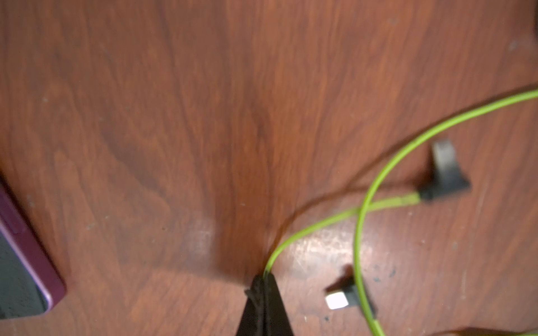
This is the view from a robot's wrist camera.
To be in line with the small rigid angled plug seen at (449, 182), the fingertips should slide 77 mm right.
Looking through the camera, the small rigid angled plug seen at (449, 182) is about 79 mm away.
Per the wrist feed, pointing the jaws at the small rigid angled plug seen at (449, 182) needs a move up.
